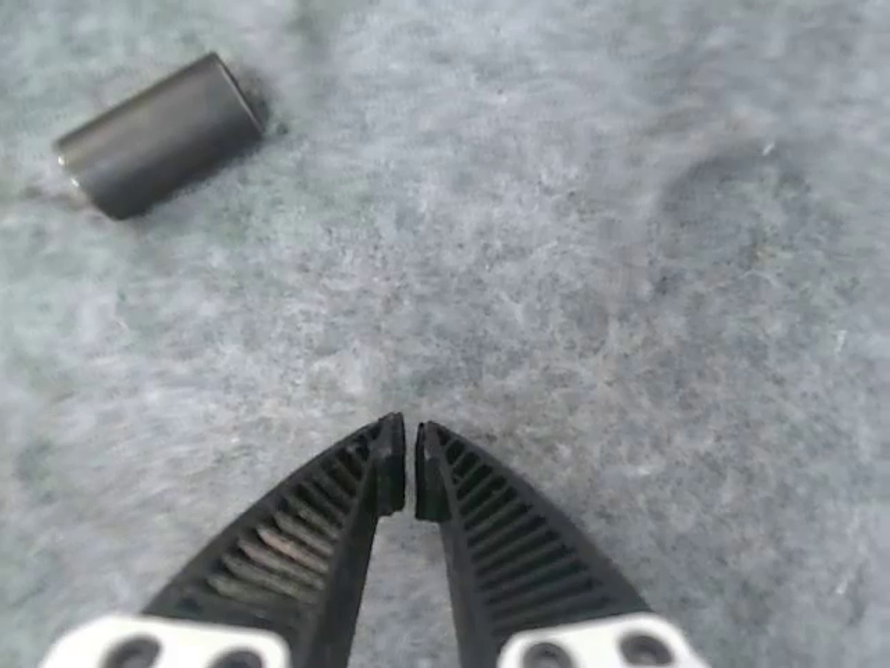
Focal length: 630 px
| max dimension of the sleeve at <162, 137> (mm) | 35 |
| estimated depth of the sleeve at <162, 137> (mm) | 118 |
